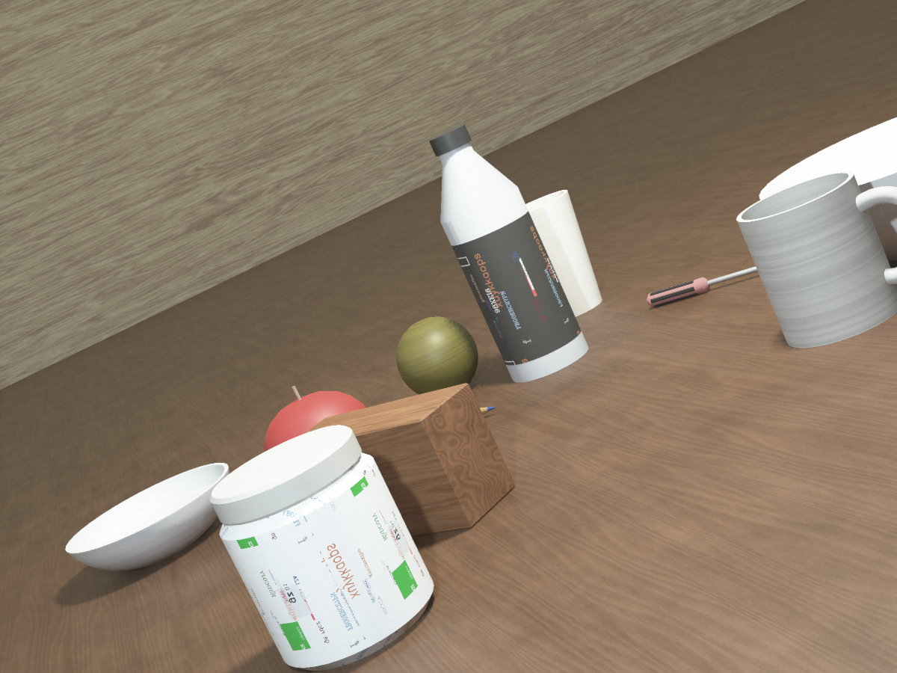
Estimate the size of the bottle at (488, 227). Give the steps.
Physical size ~ 19.8 cm
Opposite edges: (446, 132), (554, 371)
Apparent size = sqrt((554 - 446)**2 + (371 - 132)**2) = 262 px
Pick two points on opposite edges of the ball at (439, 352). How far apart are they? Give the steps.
Physical size ~ 6.5 cm
Opposite edges: (396, 362), (475, 344)
Apparent size = sqrt((475 - 396)**2 + (362 - 344)**2) = 81 px
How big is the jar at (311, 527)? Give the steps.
Physical size ~ 11.7 cm
Opposite edges: (272, 448), (374, 652)
Apparent size = sqrt((374 - 272)**2 + (652 - 448)**2) = 228 px
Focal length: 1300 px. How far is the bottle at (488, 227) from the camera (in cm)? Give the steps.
Distance = focal length * physical size / apparent size = 1300 * 19.8 / 262 = 98.2 cm
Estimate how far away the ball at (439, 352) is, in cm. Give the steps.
Distance = focal length * physical size / apparent size = 1300 * 6.5 / 81 = 104.3 cm
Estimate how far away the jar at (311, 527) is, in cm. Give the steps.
Distance = focal length * physical size / apparent size = 1300 * 11.7 / 228 = 66.7 cm
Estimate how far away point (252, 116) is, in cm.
339.3
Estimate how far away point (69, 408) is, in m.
2.181
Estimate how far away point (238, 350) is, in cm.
193.4
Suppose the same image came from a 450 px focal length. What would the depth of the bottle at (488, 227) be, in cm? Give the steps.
Distance = focal length * physical size / apparent size = 450 * 19.8 / 262 = 34.0 cm
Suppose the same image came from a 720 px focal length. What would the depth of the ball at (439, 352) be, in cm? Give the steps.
Distance = focal length * physical size / apparent size = 720 * 6.5 / 81 = 57.8 cm
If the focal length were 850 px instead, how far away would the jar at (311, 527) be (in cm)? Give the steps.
Distance = focal length * physical size / apparent size = 850 * 11.7 / 228 = 43.6 cm
